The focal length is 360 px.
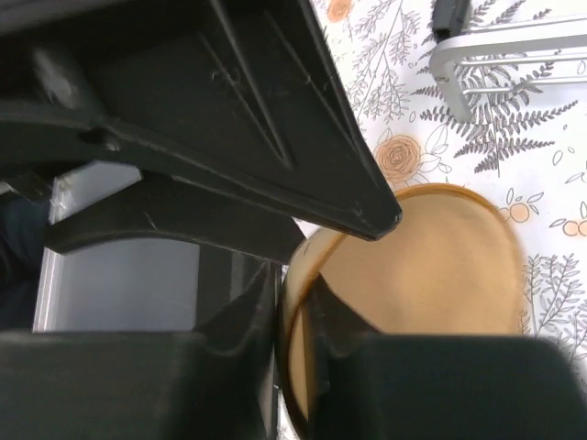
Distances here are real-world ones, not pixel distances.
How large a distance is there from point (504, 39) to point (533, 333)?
17.1 centimetres

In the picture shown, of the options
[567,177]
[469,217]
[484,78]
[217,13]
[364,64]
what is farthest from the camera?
[364,64]

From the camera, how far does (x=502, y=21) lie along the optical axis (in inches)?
10.27

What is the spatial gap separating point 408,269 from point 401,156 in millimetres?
161

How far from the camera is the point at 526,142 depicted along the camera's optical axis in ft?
0.788

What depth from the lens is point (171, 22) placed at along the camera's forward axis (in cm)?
8.6

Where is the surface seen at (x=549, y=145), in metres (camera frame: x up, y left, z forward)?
(0.051, -0.167, 0.232)

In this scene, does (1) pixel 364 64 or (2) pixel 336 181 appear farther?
(1) pixel 364 64

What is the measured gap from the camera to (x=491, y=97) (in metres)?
0.258

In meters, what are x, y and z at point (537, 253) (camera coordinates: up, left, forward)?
(-0.019, -0.155, 0.227)

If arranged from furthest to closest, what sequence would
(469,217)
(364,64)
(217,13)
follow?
(364,64) → (469,217) → (217,13)

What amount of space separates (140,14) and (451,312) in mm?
154

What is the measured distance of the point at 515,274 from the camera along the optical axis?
15.3 cm

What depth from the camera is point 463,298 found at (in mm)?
156

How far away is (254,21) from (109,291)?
52.2 centimetres

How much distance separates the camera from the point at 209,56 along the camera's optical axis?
93 mm

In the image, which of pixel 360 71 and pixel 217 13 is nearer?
pixel 217 13

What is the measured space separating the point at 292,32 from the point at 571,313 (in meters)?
0.228

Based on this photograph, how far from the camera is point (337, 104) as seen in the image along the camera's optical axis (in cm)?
10.0

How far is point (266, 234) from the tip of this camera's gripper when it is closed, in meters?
0.031

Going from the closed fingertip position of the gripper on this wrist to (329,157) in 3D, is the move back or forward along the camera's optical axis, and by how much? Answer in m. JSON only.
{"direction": "back", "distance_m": 0.051}

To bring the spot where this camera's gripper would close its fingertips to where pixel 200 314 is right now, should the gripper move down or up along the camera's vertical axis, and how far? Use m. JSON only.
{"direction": "down", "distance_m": 0.082}

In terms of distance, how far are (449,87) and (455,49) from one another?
41 mm

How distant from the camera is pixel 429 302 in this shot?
0.156m

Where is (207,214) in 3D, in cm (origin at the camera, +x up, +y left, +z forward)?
(0.4, 4.0, 16.8)

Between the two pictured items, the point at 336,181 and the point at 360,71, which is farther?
the point at 360,71

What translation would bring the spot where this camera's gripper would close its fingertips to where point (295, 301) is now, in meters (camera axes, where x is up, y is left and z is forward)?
(-0.003, -0.002, -0.044)
